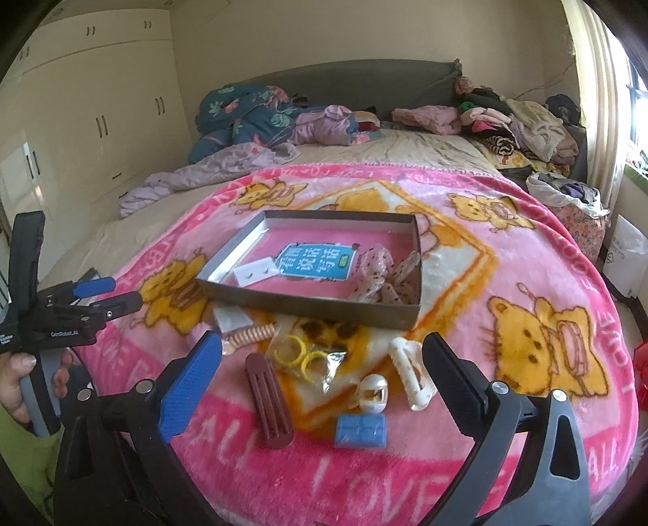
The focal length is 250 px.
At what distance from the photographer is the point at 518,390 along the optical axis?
17.6 centimetres

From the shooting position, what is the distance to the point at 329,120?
119.8cm

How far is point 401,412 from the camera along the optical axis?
0.20 meters

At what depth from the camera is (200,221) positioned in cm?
58.9

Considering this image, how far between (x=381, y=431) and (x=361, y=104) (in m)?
2.14

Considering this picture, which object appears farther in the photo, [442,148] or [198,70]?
[198,70]

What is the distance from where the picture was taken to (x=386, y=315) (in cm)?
26.3

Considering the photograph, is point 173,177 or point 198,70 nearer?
point 173,177

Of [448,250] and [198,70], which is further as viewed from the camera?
[198,70]

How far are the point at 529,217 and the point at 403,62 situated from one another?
1.87 m

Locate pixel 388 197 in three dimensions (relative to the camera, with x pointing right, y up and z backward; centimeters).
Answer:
(16.1, 16.6, -57.3)

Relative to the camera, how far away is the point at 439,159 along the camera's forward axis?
2.883 ft

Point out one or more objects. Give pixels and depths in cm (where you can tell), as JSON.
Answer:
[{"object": "blue card", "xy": [316, 263], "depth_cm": 38.7}, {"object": "shallow grey box", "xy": [307, 307], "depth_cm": 28.8}, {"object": "bag", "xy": [304, 357], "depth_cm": 25.3}, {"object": "small white clip", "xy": [373, 392], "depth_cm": 19.8}, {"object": "coil tie", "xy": [251, 333]}, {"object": "spotted bow", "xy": [385, 278], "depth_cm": 31.6}]

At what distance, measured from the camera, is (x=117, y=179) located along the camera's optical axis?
1.63m

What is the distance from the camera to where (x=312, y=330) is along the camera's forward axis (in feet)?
0.95

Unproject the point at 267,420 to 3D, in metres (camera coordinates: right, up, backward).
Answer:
(-0.052, -0.151, -0.205)

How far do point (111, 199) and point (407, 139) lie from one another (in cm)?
242.7

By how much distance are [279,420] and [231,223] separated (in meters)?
0.46
